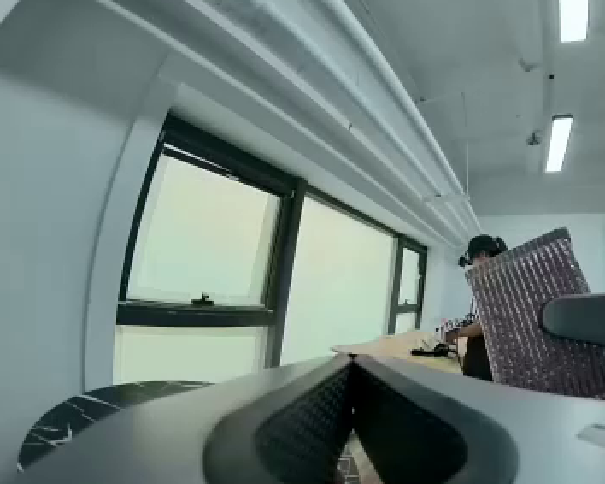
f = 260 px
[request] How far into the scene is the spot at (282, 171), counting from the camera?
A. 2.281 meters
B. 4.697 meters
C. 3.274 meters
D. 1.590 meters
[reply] D
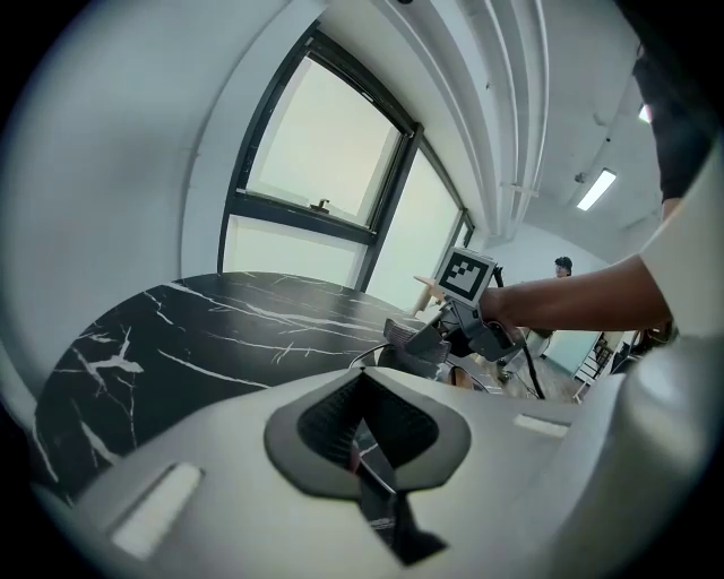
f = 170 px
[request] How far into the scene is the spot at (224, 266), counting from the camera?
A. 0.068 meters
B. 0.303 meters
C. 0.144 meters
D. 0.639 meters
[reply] D
